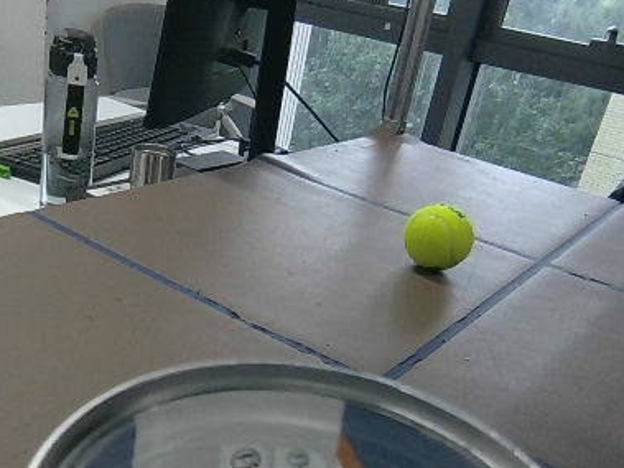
- true width of the yellow felt Wilson-marked tennis ball: 64 millimeters
